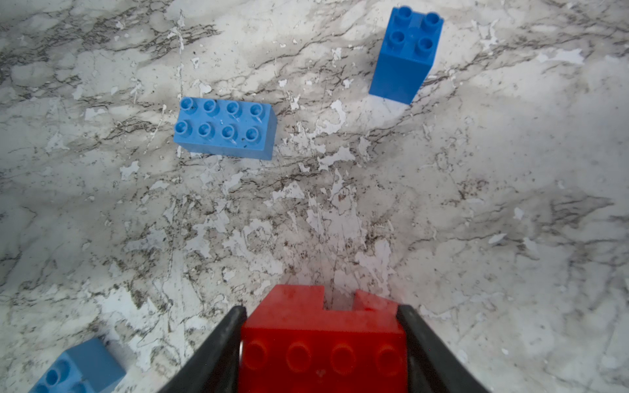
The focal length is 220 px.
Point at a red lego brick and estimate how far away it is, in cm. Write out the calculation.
Position in the image: (311, 349)
Edge pixels: (241, 338), (405, 338)
Size in the image = 405 - 241 = 164 px
Real size ≈ 5.4 cm
Distance = focal length × real size / size in the image = 220 × 5.4 / 164 = 7.2 cm
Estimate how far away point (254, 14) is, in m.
0.185
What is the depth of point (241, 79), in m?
0.175
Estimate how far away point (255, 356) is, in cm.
6.8
